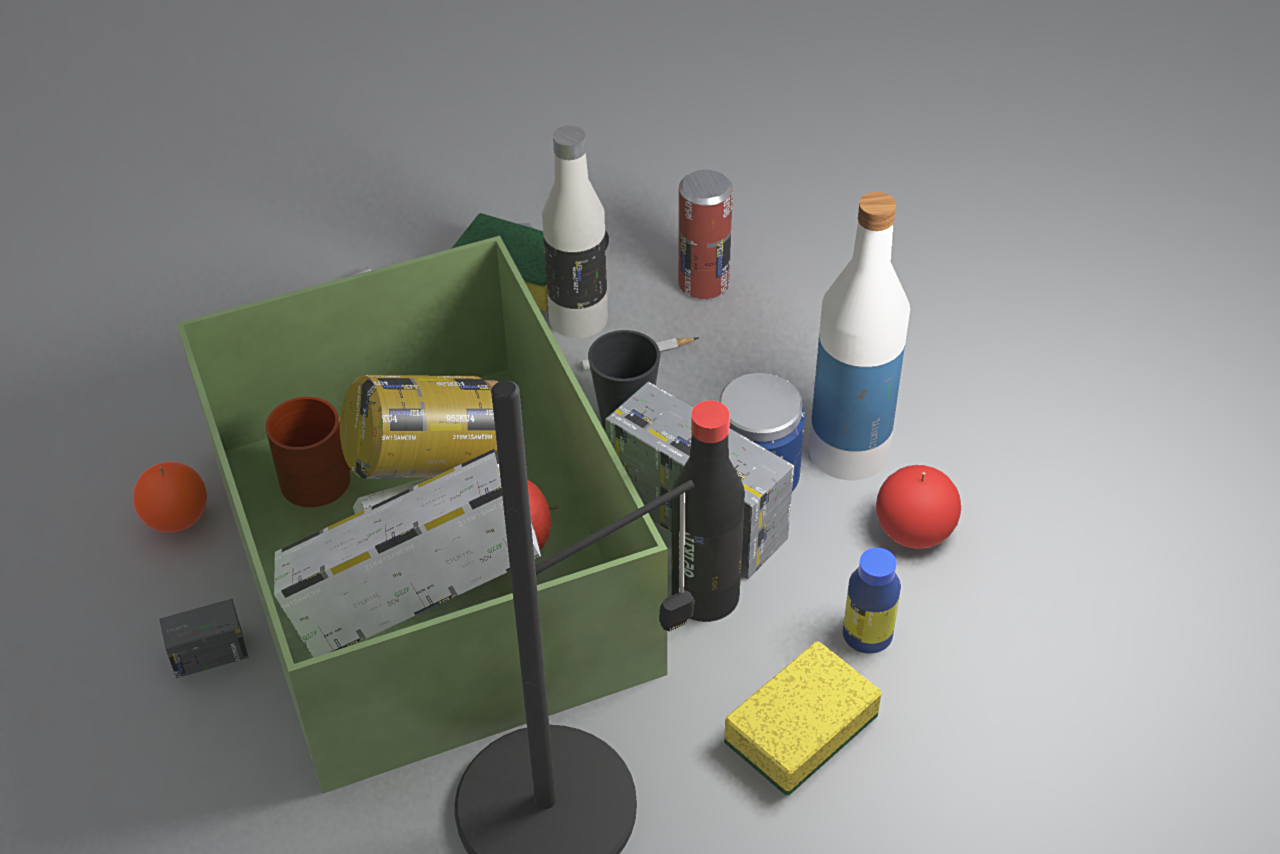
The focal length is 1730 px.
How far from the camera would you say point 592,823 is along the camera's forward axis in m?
1.352

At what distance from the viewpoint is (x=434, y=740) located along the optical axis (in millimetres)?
1397

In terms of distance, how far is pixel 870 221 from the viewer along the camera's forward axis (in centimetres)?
141.1

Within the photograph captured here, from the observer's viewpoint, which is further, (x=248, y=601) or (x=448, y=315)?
(x=448, y=315)

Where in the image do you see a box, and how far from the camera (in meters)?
[203, 638], 1.441 meters

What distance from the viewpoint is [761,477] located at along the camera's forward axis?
1.479 meters

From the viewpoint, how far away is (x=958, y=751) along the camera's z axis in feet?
4.622

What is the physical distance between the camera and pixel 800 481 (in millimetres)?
1609

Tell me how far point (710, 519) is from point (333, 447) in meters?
0.371

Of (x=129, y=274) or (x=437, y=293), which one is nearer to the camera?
(x=437, y=293)

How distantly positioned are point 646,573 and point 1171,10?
118.8cm

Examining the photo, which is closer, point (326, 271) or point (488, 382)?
point (488, 382)

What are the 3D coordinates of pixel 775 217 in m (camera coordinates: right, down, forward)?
(0.146, -0.226, 1.866)

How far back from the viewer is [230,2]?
2.159m

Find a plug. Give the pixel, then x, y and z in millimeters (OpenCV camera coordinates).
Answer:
(676, 610), at (27, 134, 1263)

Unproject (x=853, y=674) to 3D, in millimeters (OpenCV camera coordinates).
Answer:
(175, 203, 1419)

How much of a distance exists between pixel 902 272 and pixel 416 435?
61.8cm

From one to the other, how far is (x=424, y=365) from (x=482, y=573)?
14.22 inches

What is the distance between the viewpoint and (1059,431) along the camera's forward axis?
1.648 metres
